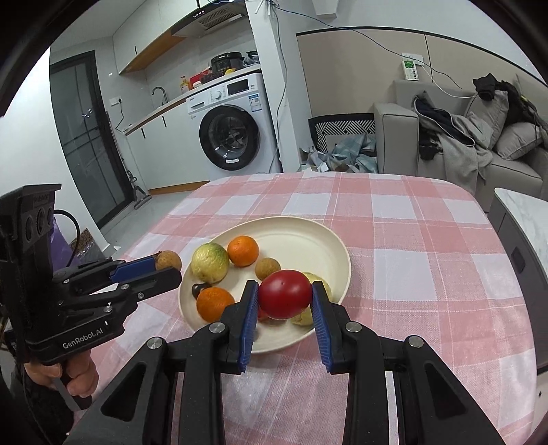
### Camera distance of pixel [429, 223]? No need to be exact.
roughly 0.27m

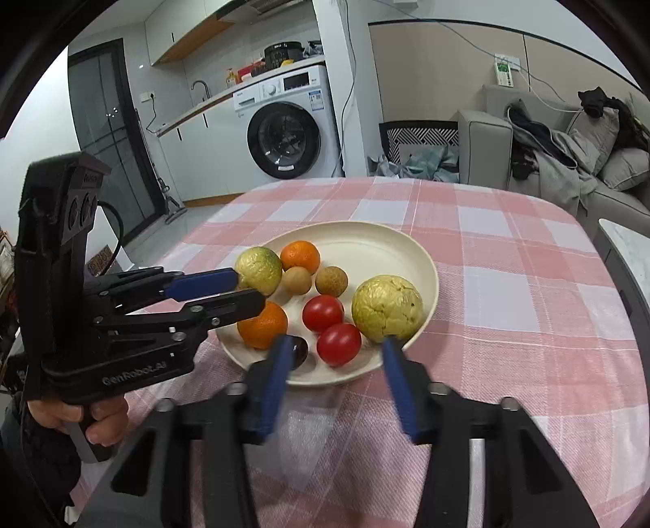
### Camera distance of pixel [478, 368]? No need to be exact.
roughly 0.15m

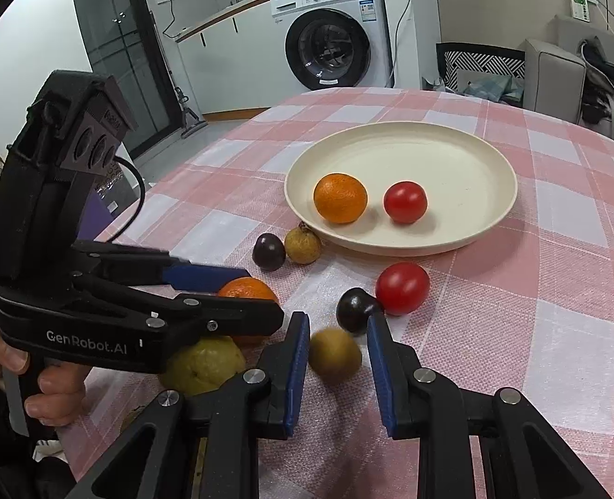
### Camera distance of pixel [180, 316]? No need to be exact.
roughly 0.11m

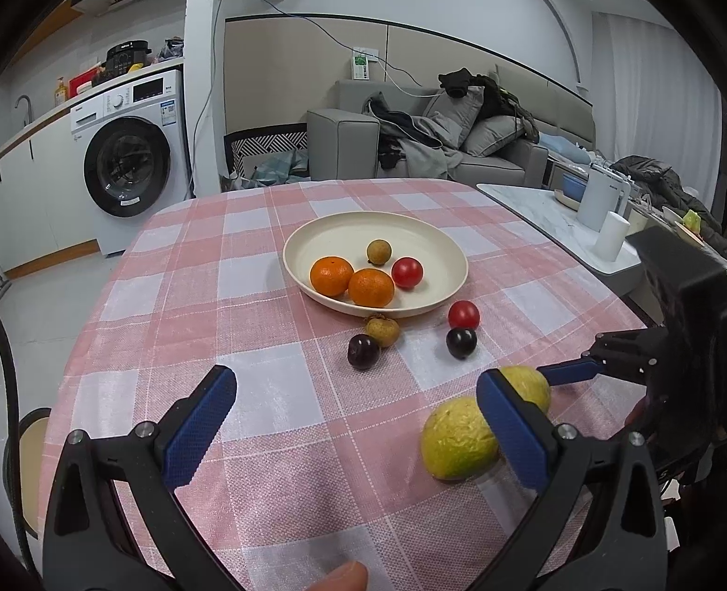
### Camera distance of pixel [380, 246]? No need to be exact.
roughly 0.37m

